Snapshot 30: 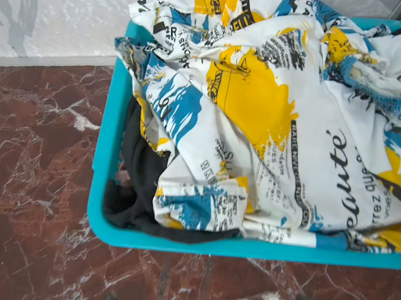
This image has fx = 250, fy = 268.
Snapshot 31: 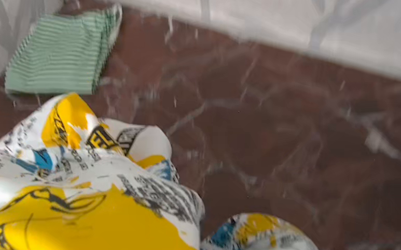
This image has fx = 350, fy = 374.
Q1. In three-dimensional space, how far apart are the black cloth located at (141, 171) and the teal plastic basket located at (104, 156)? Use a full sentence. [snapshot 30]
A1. The teal plastic basket located at (104, 156) lies at a distance from the black cloth located at (141, 171) of about 42 mm.

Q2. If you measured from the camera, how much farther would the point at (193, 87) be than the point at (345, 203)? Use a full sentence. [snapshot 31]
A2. The additional distance from the camera to the point at (193, 87), beyond the point at (345, 203), is 138 mm.

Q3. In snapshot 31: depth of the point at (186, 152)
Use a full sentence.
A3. Seen from the camera, the point at (186, 152) lies at a depth of 518 mm.

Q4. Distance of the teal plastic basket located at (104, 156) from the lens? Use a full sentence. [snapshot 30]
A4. The camera's distance to the teal plastic basket located at (104, 156) comes out to 239 mm.

